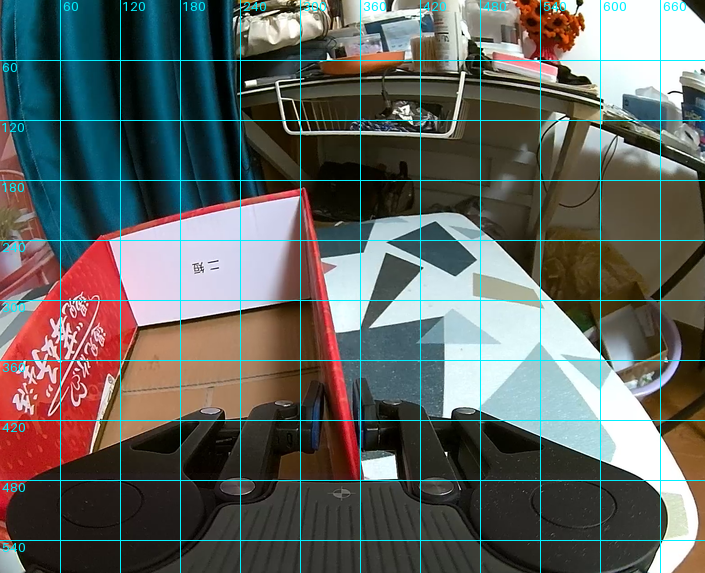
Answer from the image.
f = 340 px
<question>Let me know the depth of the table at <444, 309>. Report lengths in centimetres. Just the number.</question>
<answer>35.9</answer>
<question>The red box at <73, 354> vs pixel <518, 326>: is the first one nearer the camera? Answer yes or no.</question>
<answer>Yes</answer>
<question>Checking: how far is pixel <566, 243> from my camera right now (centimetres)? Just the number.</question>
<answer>87.2</answer>
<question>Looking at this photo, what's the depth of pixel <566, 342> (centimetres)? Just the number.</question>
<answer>29.9</answer>
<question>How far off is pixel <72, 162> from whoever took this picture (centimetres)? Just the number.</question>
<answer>39.9</answer>
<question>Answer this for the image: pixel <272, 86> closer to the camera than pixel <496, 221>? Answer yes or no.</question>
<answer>Yes</answer>
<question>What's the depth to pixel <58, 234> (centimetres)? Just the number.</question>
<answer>45.9</answer>
